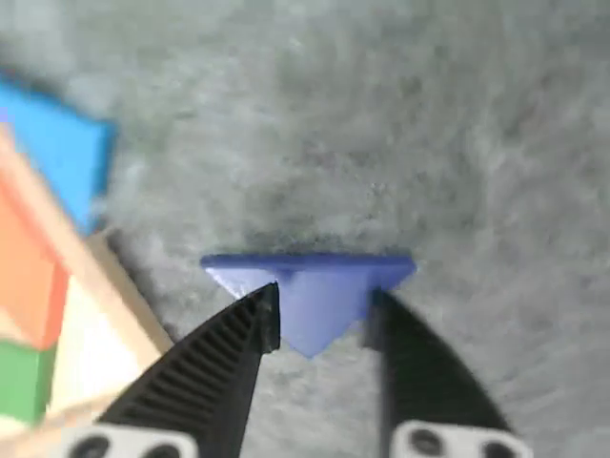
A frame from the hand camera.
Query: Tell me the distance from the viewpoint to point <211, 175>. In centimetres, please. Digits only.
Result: 13.1
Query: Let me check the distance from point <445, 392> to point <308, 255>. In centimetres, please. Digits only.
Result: 6.1
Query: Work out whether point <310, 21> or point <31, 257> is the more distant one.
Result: point <31, 257>
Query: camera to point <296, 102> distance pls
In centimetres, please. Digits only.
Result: 12.2
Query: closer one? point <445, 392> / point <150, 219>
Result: point <445, 392>
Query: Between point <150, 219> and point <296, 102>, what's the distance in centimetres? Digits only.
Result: 5.9
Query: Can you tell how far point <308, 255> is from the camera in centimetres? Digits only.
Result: 13.6
